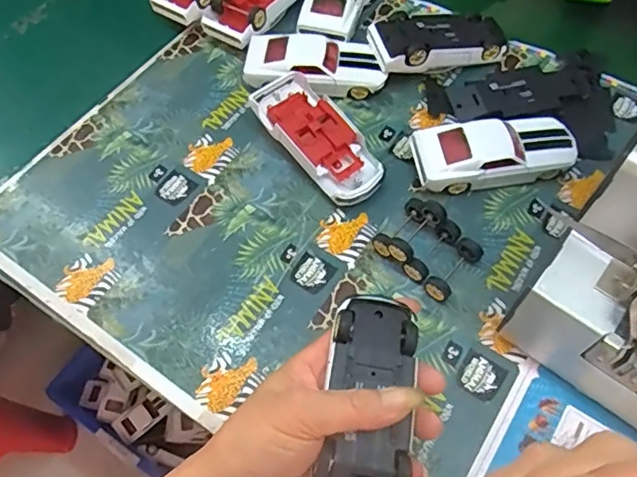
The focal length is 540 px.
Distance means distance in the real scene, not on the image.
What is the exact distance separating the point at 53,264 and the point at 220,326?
0.148 meters

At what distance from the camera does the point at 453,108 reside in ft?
1.557

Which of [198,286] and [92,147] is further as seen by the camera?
[92,147]

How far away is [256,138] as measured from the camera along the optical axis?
0.477 metres

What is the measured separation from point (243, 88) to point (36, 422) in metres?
0.852

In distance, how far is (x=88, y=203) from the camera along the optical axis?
449 millimetres

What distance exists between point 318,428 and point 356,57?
343 millimetres

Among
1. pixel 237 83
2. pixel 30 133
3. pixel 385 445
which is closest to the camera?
pixel 385 445

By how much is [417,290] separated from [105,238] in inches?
9.86

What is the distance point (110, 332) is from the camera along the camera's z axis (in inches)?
15.52

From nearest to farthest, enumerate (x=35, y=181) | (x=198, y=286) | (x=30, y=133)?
(x=198, y=286) → (x=35, y=181) → (x=30, y=133)

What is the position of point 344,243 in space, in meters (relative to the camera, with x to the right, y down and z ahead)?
(0.020, 0.004, 0.424)

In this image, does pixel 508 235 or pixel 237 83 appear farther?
pixel 237 83

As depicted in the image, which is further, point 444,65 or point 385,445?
point 444,65

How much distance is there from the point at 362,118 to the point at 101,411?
0.852 meters

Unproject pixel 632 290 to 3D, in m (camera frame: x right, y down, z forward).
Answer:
(0.173, 0.029, 0.295)

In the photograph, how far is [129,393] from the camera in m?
1.050

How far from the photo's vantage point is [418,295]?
15.73 inches

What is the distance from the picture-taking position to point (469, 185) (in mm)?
439

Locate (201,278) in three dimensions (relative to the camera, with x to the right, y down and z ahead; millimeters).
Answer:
(-89, 31, 411)

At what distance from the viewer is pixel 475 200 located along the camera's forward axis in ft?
1.447

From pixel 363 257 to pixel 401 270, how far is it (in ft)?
0.101

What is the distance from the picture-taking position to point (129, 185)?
457 mm
